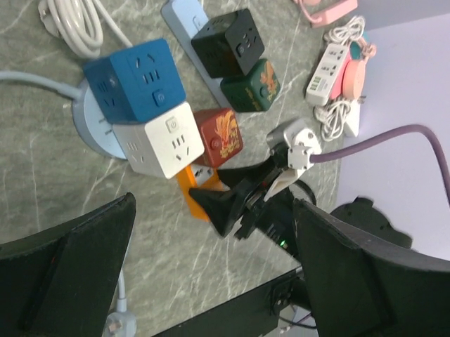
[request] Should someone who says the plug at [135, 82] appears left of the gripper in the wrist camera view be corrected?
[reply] no
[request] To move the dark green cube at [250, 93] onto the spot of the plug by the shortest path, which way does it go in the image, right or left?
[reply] left
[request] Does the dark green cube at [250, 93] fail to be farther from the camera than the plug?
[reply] no
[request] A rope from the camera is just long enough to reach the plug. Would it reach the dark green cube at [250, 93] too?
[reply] no
